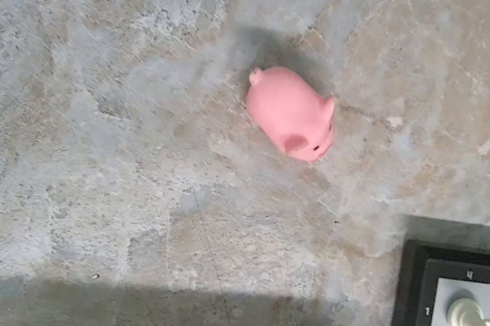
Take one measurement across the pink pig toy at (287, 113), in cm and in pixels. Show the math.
Real size ≈ 3.0 cm
Edges: (271, 142), (307, 82)
Size in pixels = √((307 - 271)² + (142 - 82)²) = 70 px
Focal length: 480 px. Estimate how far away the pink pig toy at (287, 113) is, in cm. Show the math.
Distance from the camera = focal length · real size / size in pixels = 480 · 3.0 / 70 = 20.6 cm
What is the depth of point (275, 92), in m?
0.213
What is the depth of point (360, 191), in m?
0.251
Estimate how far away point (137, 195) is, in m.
0.230
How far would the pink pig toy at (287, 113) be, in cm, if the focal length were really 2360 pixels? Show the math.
Distance from the camera = focal length · real size / size in pixels = 2360 · 3.0 / 70 = 101.1 cm
